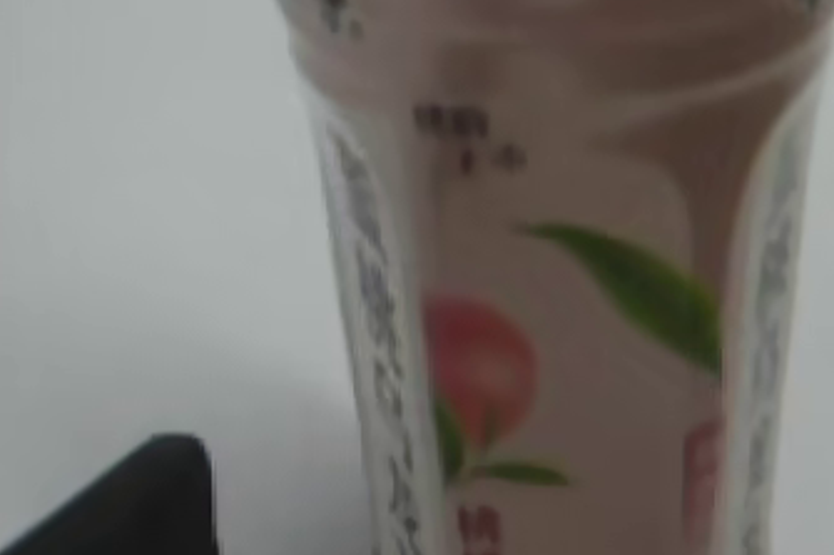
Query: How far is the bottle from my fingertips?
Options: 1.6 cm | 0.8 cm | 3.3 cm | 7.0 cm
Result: 3.3 cm
